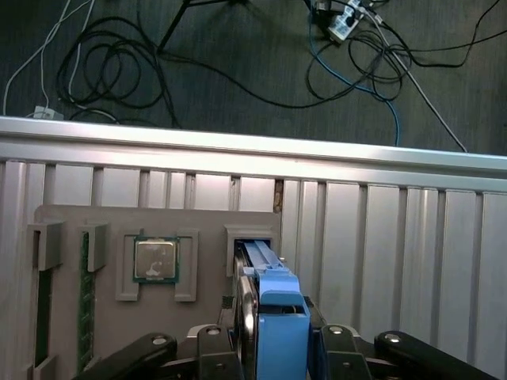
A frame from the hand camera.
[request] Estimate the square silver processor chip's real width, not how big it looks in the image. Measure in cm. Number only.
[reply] 3.4
